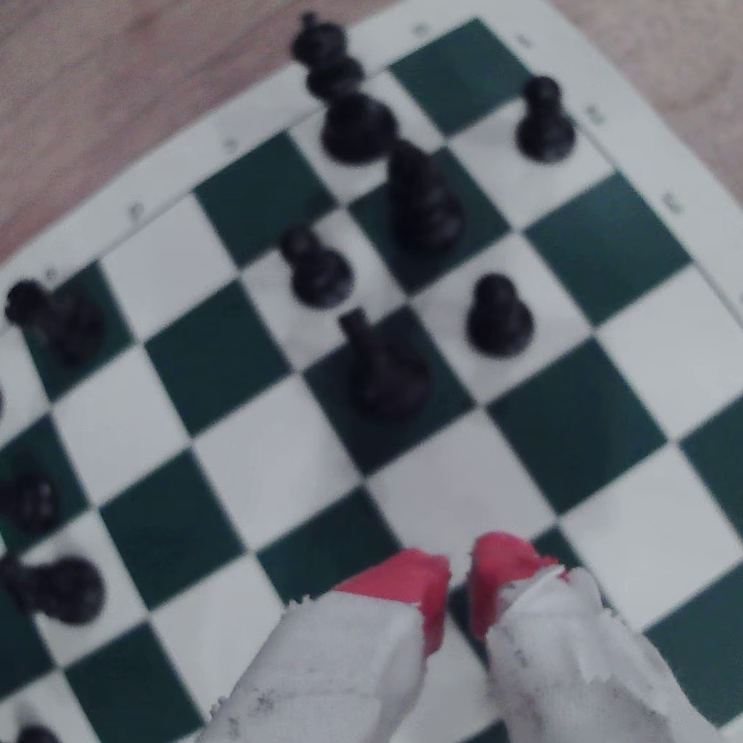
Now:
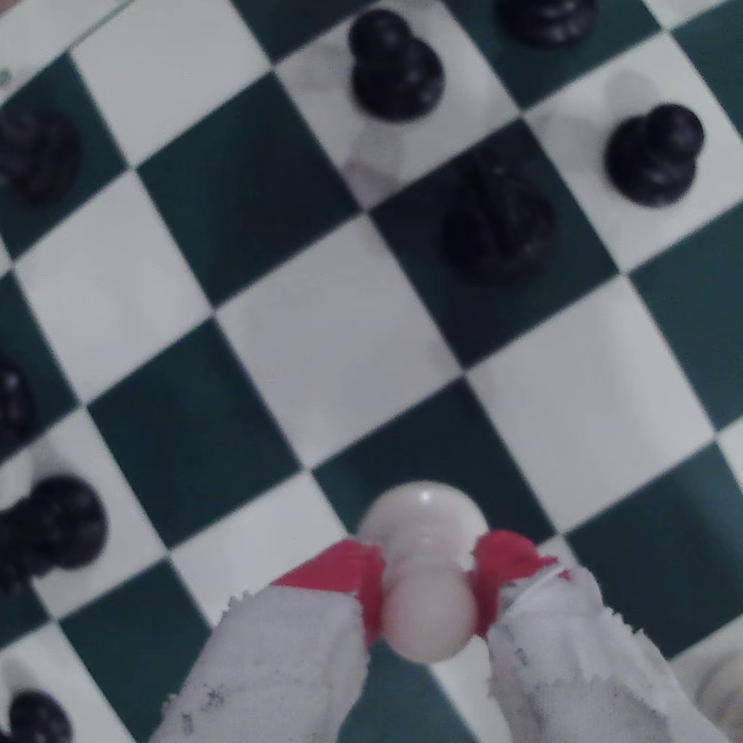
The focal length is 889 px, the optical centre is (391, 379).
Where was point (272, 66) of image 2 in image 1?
[238, 273]
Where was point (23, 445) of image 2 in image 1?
[47, 534]
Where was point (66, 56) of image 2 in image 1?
[97, 262]
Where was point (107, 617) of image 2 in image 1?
[100, 666]
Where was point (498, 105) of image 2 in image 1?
[392, 295]
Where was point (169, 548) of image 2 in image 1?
[150, 611]
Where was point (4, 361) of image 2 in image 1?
[40, 475]
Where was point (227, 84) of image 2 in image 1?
[207, 285]
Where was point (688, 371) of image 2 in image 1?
[532, 474]
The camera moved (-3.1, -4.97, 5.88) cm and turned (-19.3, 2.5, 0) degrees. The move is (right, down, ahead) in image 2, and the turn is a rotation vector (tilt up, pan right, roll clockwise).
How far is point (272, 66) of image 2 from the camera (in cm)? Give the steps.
Match in image 1: (238, 273)
Lens distortion: too large to triangulate
Estimated depth ≈ 17.0 cm
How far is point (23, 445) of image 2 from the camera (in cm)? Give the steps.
Match in image 1: (47, 534)
Lens distortion: too large to triangulate
Estimated depth ≈ 18.2 cm
